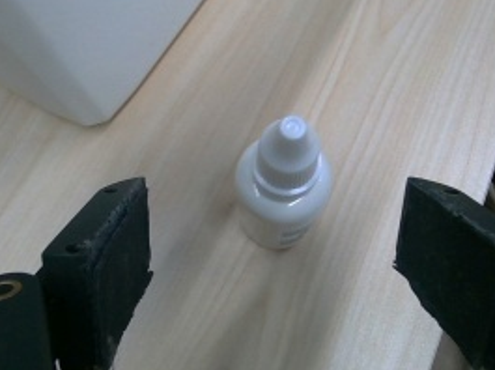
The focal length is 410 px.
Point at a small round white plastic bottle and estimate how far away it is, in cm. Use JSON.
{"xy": [284, 174], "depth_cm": 11.3}
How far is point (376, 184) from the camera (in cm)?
18.1
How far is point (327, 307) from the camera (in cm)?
16.6
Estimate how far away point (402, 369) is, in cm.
15.8
